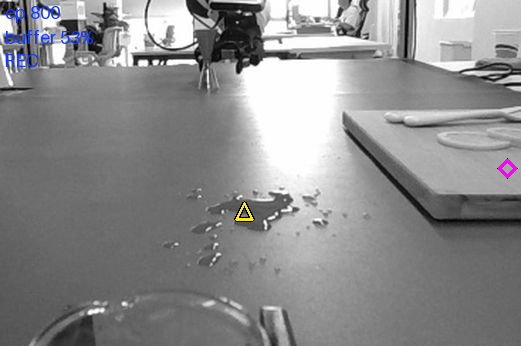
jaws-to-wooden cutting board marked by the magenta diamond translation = right by 223 millimeters, then up by 10 millimeters, then forward by 228 millimeters
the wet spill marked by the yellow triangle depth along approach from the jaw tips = 206 millimeters
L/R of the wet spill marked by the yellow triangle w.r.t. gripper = right
